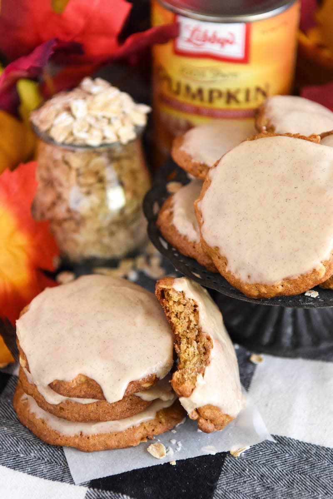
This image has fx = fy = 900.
Along the camera's viewing axis, the surface at [185, 83] is 0.534 m out.
From the viewpoint of this photo, the glass jar of oats is 0.507 m away.
Straight-line distance, the glass jar of oats at [91, 172] to the white paper liner at [183, 450]: 0.167 m.
Along the camera's viewing axis, the white paper liner is 0.428 m out.
The surface at [219, 366] lies at roughly 0.418 m from the camera.
The picture puts the surface at [309, 144] at a depth of 0.407 m.
